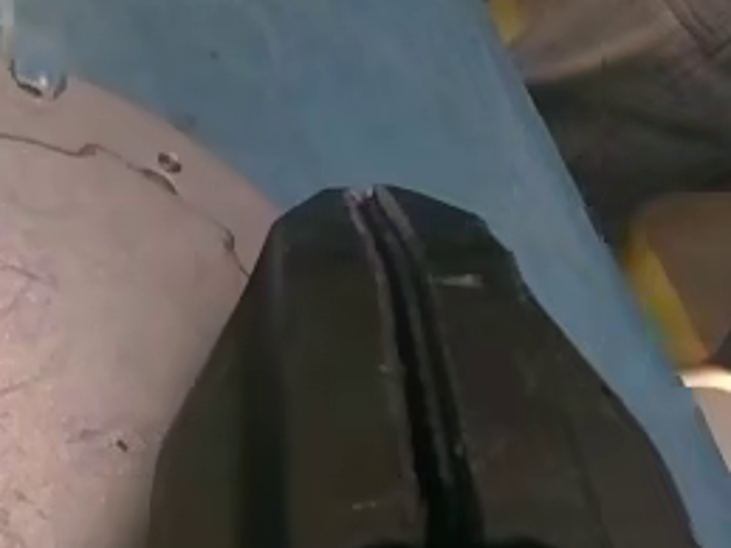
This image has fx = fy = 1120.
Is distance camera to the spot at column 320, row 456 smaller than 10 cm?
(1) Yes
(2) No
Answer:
(1) Yes
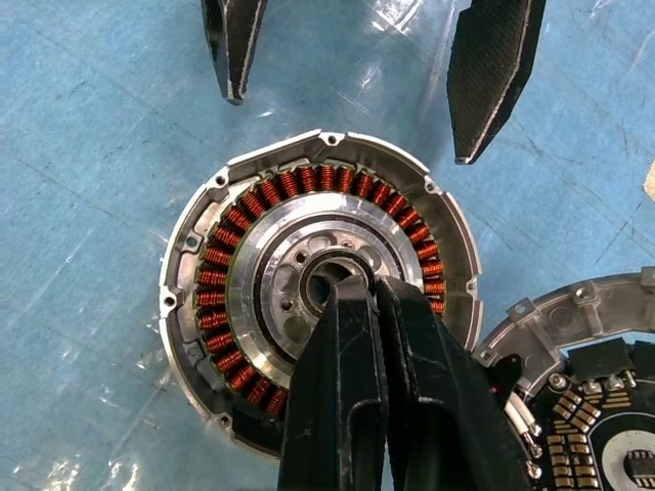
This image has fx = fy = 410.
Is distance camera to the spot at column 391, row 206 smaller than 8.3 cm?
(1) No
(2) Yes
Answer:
(1) No
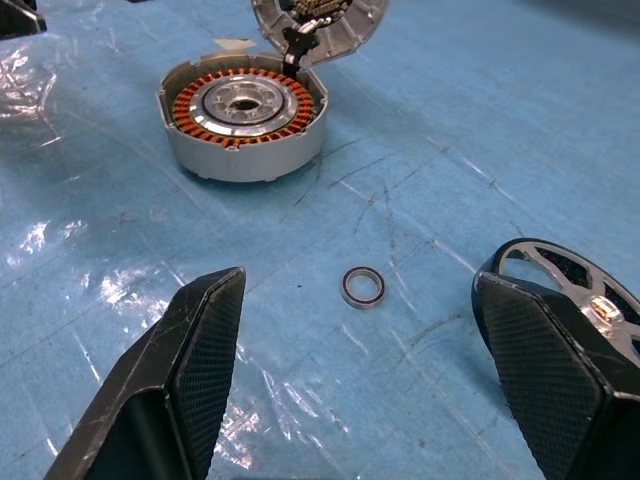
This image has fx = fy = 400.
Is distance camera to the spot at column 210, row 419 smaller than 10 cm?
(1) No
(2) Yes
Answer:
(2) Yes
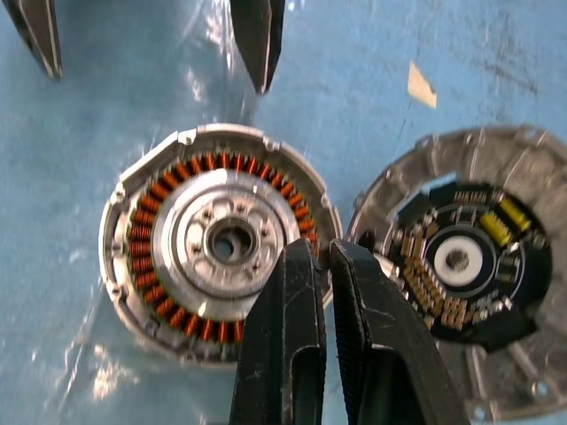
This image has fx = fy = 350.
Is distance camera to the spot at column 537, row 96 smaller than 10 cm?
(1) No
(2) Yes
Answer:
(1) No
